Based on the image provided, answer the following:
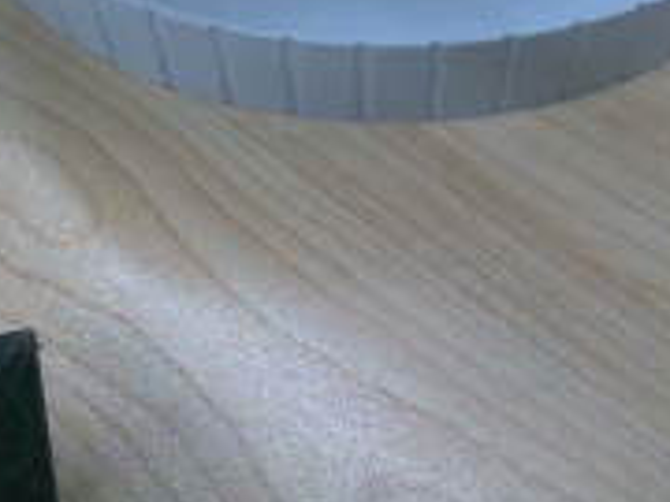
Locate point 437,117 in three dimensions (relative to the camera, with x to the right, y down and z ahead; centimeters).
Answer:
(1.5, -2.0, 12.1)

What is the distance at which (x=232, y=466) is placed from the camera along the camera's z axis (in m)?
0.097

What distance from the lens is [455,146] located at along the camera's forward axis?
120 mm

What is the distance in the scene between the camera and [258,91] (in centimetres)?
12.1

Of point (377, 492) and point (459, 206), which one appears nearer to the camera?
point (377, 492)

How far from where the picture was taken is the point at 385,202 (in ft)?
0.378

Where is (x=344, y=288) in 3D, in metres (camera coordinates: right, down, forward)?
(0.001, 0.005, 0.108)

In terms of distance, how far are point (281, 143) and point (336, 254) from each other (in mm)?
21

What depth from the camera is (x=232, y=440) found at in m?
0.098

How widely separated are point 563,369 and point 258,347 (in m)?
0.039

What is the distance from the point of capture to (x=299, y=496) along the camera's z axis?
9.4cm

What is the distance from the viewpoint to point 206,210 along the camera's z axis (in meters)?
0.116

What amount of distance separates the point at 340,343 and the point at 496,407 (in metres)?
0.021

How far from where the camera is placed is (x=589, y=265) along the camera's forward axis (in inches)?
4.27

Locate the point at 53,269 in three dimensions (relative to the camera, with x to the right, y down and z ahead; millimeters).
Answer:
(-38, 3, 112)

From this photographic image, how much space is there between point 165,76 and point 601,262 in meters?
0.070

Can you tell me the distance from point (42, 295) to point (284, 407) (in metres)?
0.037

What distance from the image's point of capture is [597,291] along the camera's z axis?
0.106 m
